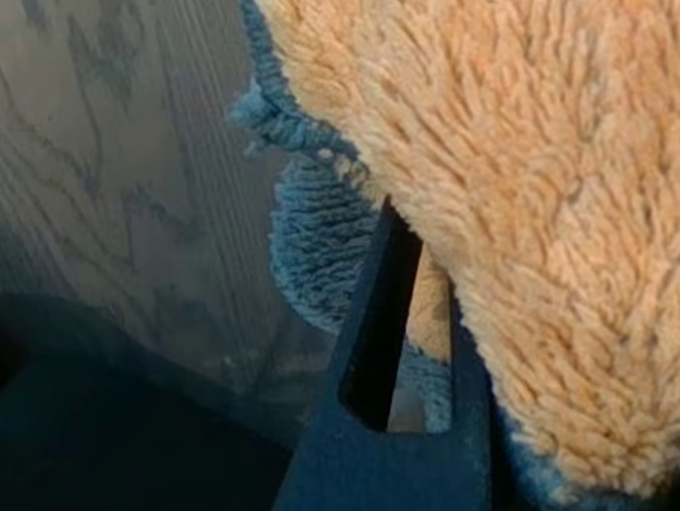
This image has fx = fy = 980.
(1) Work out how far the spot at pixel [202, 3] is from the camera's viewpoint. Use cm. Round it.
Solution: 47 centimetres
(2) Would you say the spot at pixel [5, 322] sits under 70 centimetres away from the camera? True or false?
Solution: True
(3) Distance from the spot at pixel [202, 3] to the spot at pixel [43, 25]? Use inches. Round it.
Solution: 3 inches
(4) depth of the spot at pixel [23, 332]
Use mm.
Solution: 600 millimetres
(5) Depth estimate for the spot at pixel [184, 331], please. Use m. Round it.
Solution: 0.58 metres
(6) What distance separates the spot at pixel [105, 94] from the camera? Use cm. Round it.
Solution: 51 centimetres
